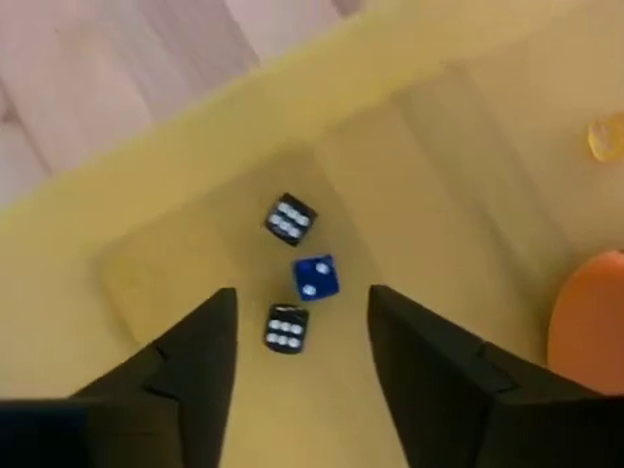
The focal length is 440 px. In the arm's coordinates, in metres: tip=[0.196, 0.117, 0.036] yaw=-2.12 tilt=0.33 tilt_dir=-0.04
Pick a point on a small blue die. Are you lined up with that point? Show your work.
Small blue die: at (315, 278)
Going straight down, the gripper lands at: (322, 283)
Gap right in the picture ≈ -0.002 m
Gap up in the picture ≈ 0.001 m
Picture right, in the arm's axes = (cos(yaw), sin(yaw)) = (cos(-2.12), sin(-2.12)) = (-0.522, -0.853)
Picture up, in the arm's axes = (-sin(yaw), cos(yaw)) = (0.853, -0.522)
Move = gap right × picture right + gap up × picture up = -0.002 × (-0.522, -0.853) + 0.001 × (0.853, -0.522) = (0.002, 0.001) m
New position = tip + move = (0.196, 0.117) + (0.002, 0.001) = (0.198, 0.118) m
Length of the move = √(0.002² + 0.001²) = 0.002 m
Lined up (within 0.02 m)? 0.002 < 0.02, so yes
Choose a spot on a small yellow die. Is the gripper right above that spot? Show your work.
Small yellow die: at (623, 136)
Going straight down, the gripper lands at: (322, 283)
Gap right in the picture ≈ 0.093 m
Gap up in the picture ≈ 0.047 m
Picture right, in the arm's axes = (cos(yaw), sin(yaw)) = (cos(-2.12), sin(-2.12)) = (-0.522, -0.853)
Picture up, in the arm's axes = (-sin(yaw), cos(yaw)) = (0.853, -0.522)
Move = gap right × picture right + gap up × picture up = 0.093 × (-0.522, -0.853) + 0.047 × (0.853, -0.522) = (-0.008, -0.104) m
New position = tip + move = (0.196, 0.117) + (-0.008, -0.104) = (0.188, 0.013) m
Length of the move = √((-0.008)² + (-0.104)²) = 0.104 m
Lined up (within 0.02 m)? 0.104 ≥ 0.02, so no
